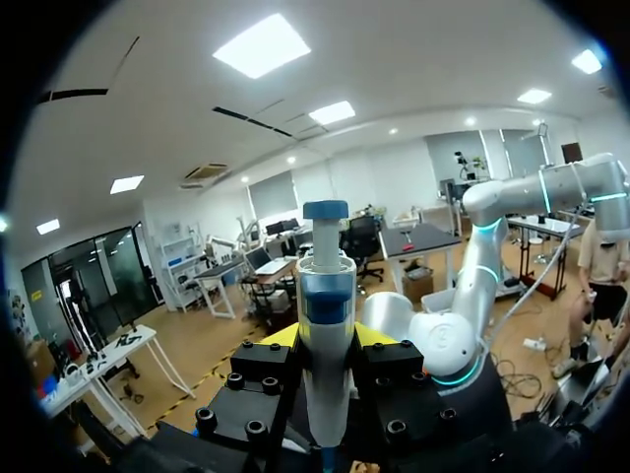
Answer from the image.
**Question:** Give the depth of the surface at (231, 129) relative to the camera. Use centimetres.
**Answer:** 228.3

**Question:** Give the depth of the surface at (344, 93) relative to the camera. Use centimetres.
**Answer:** 208.1

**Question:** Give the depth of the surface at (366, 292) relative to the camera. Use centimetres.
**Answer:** 279.6

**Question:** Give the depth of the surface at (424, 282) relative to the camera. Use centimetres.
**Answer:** 211.1

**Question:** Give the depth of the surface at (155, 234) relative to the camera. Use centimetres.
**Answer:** 341.0

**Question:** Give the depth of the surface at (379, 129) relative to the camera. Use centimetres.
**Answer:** 352.9

